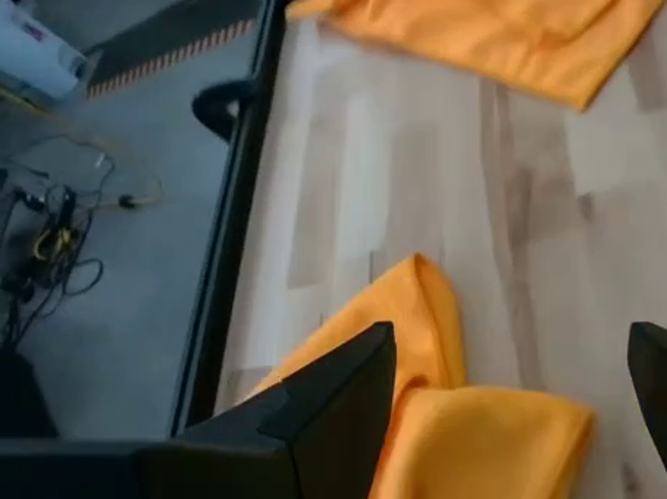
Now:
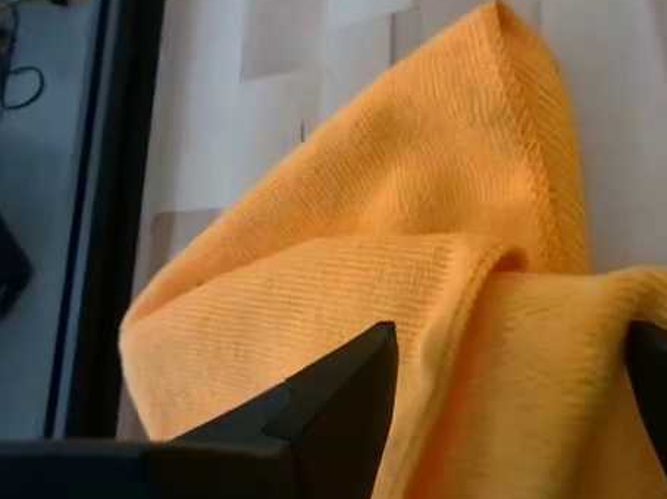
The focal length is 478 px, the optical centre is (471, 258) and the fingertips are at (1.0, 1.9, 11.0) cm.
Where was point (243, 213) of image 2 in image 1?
[289, 367]
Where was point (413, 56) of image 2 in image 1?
[376, 282]
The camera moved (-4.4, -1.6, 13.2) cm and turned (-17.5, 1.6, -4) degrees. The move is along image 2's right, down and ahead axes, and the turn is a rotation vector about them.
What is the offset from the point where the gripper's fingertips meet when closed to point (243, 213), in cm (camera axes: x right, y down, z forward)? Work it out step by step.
Same point in image 1: (289, 367)
Lens distortion: small
Corrected for the turn = (289, 367) rotated by (17.5, -1.6, 4) degrees = (275, 206)
Shift in x = 275 − 243 = 32 px
Pixels from centre = 275 − 471 = -196 px
Depth = (focal length × move right − pixels from centre × move ahead) / shift = (478 × (-4.4) − (-196) × 13.2) / 32 = (-2103.2 − (-2587.2)) / 32 = 484 / 32 = 15.1 cm
Right of the camera = (x − centre x) × depth / focal length = (243 − 471) × 15.1 / 478 = -7.2 cm
Down from the camera = (y − centre y) × depth / focal length = (213 − 258) × 15.1 / 478 = -1.4 cm
Offset = (right, down, depth) − fingertips = (-7.2, -1.4, 15.1) − (1.0, 1.9, 11.0) = (-8.2, -3.3, 4.1) cm
Between the fingers? no
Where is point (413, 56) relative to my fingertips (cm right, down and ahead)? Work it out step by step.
Same point in image 1: (376, 282)
Lens distortion: small
Corrected for the turn = (376, 282) rotated by (17.5, -1.6, 4) degrees = (362, 125)
Shift in y = 125 − 56 = 69 px
Pixels from centre = 125 − 258 = -133 px
Depth = (focal length × move down − pixels from centre × move ahead) / shift = (478 × (-1.6) − (-133) × 13.2) / 69 = (-764.8 − (-1755.6)) / 69 = 990.8 / 69 = 14.4 cm
Right of the camera = (x − centre x) × depth / focal length = (413 − 471) × 14.4 / 478 = -1.7 cm
Down from the camera = (y − centre y) × depth / focal length = (56 − 258) × 14.4 / 478 = -6.1 cm
Offset = (right, down, depth) − fingertips = (-1.7, -6.1, 14.4) − (1.0, 1.9, 11.0) = (-2.7, -8.0, 3.4) cm
Between the fingers? no
